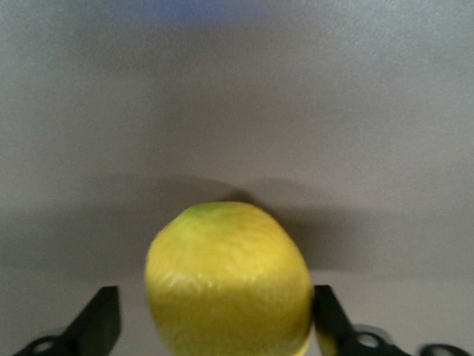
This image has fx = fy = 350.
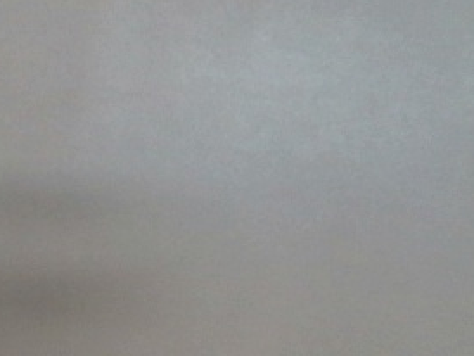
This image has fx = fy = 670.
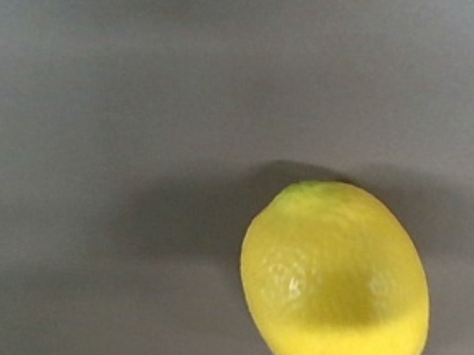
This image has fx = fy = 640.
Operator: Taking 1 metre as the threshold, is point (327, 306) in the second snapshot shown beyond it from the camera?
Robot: no
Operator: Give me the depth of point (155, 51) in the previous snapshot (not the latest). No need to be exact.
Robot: 0.56 metres
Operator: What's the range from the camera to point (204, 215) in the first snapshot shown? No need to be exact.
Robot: 0.14 metres
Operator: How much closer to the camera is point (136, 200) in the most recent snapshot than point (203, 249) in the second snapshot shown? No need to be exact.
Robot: 0.30 metres
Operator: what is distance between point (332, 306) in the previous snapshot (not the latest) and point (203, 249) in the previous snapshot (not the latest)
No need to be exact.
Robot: 0.12 metres
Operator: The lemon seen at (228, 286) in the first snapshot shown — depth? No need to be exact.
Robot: 0.12 metres
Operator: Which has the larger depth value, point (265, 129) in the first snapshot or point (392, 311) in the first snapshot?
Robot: point (392, 311) in the first snapshot
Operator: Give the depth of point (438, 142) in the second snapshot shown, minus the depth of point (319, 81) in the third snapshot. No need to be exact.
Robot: 0.34 metres
